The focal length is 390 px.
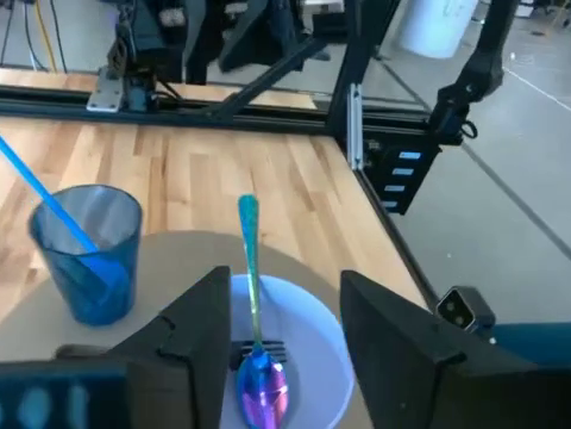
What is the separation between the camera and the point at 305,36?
0.324 metres

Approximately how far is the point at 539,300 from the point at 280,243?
1689mm

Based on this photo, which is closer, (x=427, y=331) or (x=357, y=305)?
(x=427, y=331)

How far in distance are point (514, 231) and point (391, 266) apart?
74.56 inches

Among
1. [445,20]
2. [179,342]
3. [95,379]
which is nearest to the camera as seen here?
[95,379]

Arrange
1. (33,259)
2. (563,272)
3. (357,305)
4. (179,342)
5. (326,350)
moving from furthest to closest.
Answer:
(563,272)
(33,259)
(326,350)
(357,305)
(179,342)

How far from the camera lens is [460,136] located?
2.650ft

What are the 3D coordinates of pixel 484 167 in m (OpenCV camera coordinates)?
(1.260, -0.299, 2.545)

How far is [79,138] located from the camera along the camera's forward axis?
0.577m

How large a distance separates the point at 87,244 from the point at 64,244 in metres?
0.019

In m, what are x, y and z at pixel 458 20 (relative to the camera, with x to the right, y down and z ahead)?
(1.651, -1.856, 3.821)

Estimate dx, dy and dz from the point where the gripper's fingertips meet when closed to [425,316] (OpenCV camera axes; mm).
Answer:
(26, 0, -31)

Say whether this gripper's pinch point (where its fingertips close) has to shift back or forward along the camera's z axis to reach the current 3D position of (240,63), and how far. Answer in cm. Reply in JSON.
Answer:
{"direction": "forward", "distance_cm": 18.1}

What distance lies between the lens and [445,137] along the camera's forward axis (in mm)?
797

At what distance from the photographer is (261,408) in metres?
0.301

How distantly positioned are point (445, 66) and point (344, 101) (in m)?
3.816

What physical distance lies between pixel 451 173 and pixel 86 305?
242.9cm

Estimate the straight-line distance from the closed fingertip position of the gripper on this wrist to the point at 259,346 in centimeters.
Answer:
24.6

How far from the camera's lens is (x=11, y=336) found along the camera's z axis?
32.9 centimetres

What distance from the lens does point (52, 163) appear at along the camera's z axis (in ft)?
1.710

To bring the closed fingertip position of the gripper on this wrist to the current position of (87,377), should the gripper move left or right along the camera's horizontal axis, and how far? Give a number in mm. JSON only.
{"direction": "left", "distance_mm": 20}

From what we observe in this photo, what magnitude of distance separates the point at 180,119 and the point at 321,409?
523mm

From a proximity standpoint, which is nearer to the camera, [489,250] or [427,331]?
[427,331]

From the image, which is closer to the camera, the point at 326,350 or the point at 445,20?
the point at 326,350

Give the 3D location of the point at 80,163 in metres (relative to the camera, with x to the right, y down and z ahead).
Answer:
(-0.297, -0.073, 0.534)

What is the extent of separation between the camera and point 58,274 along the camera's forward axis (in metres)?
0.298

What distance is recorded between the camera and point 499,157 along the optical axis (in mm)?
2692
